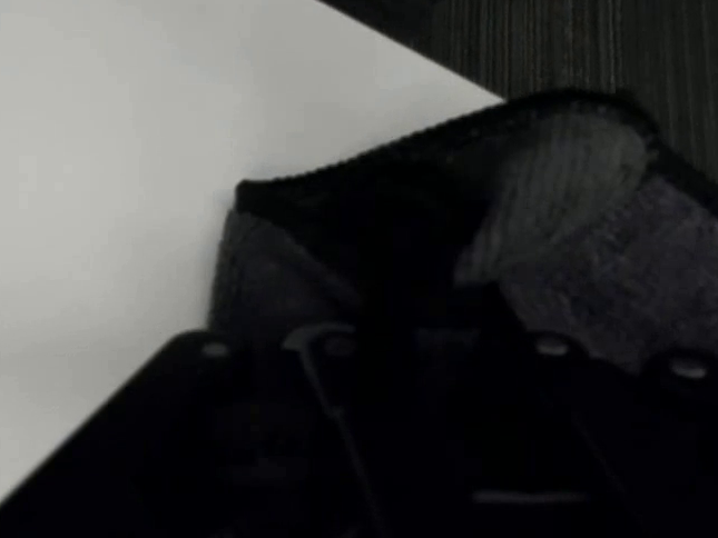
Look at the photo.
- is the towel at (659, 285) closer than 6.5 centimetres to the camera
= nope
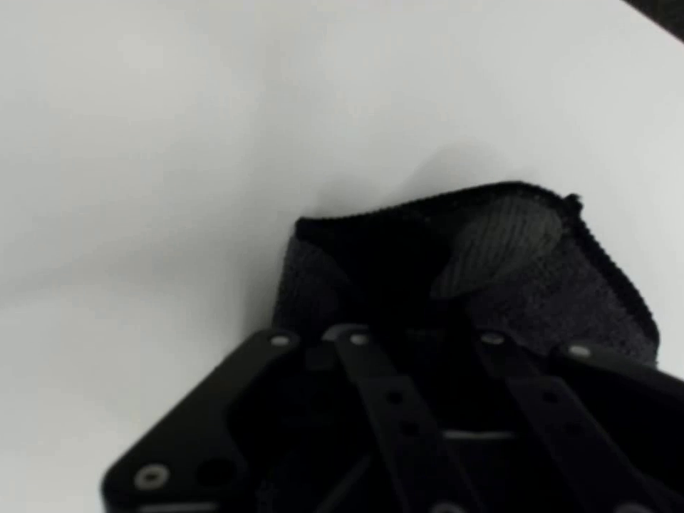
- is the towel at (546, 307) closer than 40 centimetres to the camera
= yep
